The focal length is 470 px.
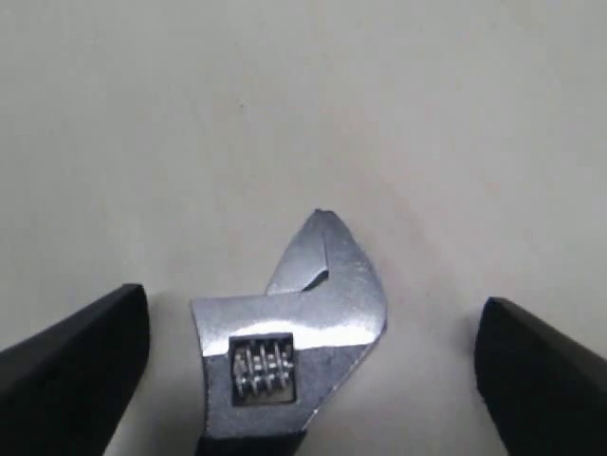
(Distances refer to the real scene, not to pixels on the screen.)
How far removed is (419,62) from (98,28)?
0.110m

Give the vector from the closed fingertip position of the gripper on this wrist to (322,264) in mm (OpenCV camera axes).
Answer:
(4, -18, 10)

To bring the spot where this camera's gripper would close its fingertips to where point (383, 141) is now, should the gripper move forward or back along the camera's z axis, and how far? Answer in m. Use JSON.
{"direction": "forward", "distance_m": 0.028}

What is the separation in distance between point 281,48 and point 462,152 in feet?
0.228

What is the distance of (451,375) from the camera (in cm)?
12.3

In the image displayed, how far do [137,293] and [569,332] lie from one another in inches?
4.46

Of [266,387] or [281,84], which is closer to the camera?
[266,387]

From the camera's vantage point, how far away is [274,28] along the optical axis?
164 mm

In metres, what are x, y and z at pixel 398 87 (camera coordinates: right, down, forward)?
(0.032, -0.040, 0.156)

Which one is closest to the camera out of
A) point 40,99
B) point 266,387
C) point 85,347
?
point 85,347

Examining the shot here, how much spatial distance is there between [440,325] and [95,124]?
11.9 cm

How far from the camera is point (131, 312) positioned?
0.355ft

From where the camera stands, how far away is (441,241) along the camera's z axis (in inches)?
5.35

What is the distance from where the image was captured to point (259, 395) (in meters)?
0.116

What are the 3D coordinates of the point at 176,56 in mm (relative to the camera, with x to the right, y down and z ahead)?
(-42, -51, 158)

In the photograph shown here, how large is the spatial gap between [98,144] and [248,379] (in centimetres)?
8.4

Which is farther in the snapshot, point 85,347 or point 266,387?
point 266,387

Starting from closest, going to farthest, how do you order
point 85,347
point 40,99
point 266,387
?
point 85,347, point 266,387, point 40,99

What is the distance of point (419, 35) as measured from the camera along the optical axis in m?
0.164

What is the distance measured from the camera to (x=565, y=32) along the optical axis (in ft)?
0.548

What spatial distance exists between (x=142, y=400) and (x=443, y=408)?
7.6 cm

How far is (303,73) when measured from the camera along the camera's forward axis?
157mm

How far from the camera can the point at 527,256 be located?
0.443ft

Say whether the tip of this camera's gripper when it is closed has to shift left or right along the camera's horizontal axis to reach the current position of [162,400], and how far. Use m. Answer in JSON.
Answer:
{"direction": "left", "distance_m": 0.037}

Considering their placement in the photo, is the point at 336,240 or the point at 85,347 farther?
the point at 336,240

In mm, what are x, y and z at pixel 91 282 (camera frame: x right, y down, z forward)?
(-58, 20, 129)

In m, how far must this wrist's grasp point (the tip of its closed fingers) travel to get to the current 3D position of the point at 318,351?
0.004
